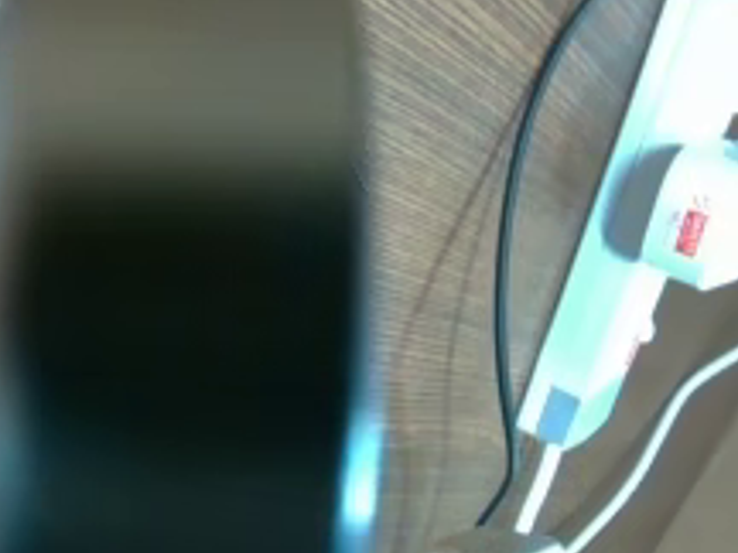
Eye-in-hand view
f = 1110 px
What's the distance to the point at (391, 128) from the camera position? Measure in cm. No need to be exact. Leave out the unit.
31
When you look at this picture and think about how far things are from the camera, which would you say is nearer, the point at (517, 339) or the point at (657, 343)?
point at (517, 339)
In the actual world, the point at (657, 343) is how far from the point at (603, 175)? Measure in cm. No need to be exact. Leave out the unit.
20
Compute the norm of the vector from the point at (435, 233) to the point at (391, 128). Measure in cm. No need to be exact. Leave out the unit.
6
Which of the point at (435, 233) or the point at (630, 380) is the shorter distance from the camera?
point at (435, 233)
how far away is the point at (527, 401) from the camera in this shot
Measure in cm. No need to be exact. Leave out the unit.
50
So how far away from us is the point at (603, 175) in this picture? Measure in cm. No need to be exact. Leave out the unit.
46
